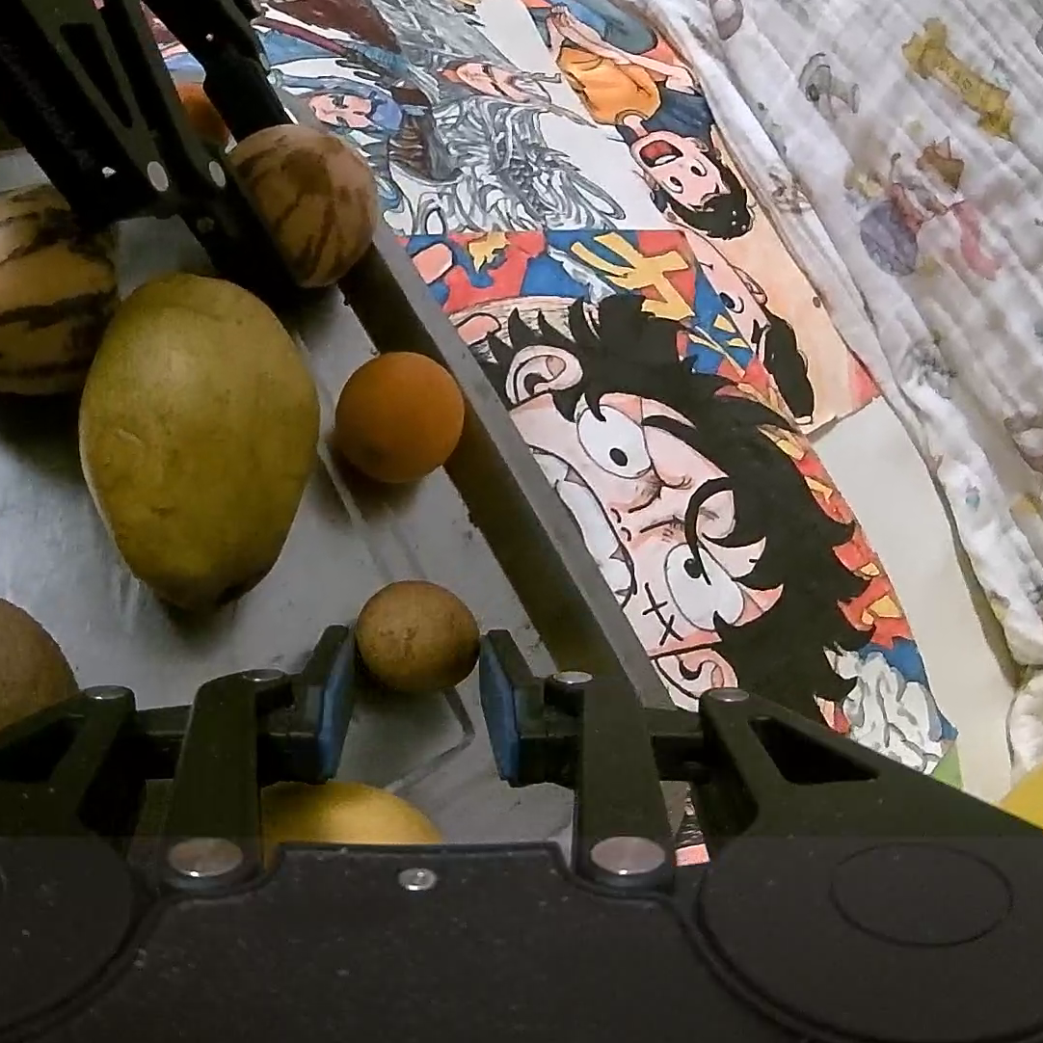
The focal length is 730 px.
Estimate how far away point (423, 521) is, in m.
0.198
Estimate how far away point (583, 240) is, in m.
0.284
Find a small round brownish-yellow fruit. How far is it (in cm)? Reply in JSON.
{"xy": [417, 636], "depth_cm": 14.5}
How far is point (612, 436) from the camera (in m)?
0.242
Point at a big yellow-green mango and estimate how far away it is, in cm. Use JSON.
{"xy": [199, 439], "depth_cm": 13.2}
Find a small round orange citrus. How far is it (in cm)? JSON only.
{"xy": [401, 416], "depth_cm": 18.1}
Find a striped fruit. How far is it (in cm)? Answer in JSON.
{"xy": [305, 204], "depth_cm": 18.5}
